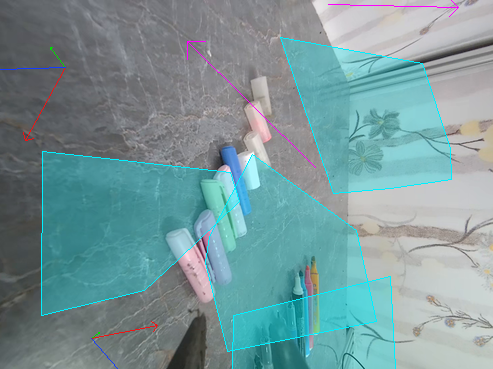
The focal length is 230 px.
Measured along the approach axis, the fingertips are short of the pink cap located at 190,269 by 4.9 cm.
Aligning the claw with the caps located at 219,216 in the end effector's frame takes 1.3 cm to the left and 0.0 cm up.
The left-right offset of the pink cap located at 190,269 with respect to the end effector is 3.1 cm to the left.
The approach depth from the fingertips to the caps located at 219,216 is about 8.4 cm.
